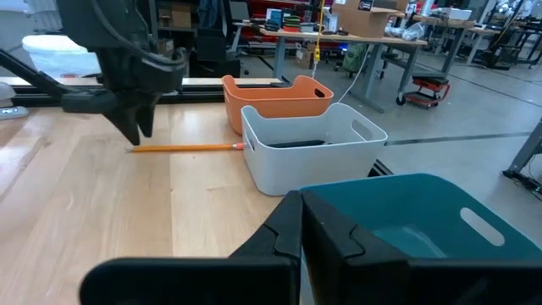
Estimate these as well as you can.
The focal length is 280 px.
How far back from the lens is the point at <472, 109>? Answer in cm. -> 336.3 centimeters
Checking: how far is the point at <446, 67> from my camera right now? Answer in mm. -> 3431 millimeters
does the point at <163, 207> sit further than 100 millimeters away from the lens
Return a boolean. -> True
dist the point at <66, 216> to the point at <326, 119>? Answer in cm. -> 38.8 centimeters
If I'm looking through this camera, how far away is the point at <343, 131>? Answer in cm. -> 46.8 centimeters
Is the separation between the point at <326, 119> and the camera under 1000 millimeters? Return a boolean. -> True
